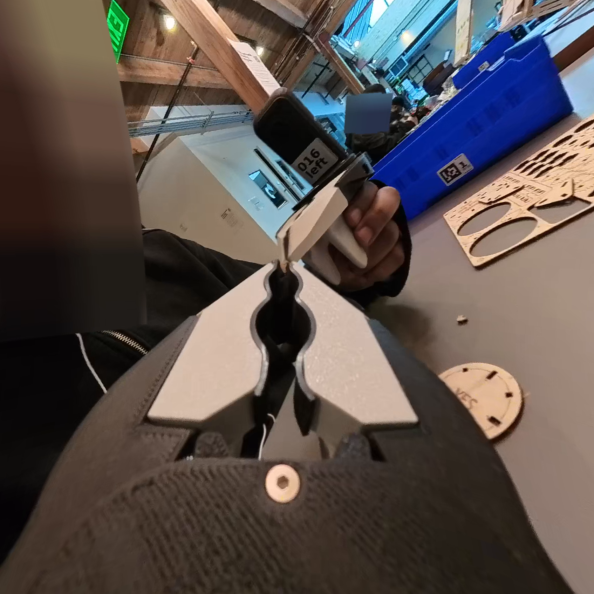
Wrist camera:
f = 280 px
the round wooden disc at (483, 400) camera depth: 15.9 cm.
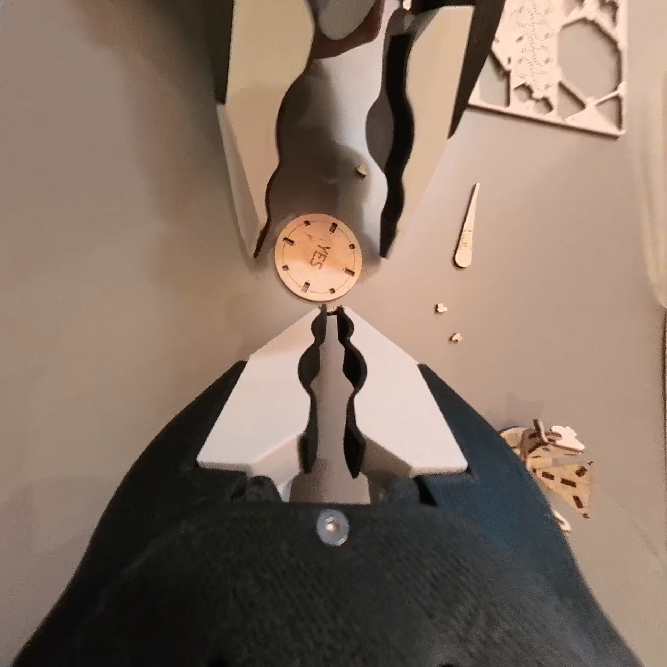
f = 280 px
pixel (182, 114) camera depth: 16.0 cm.
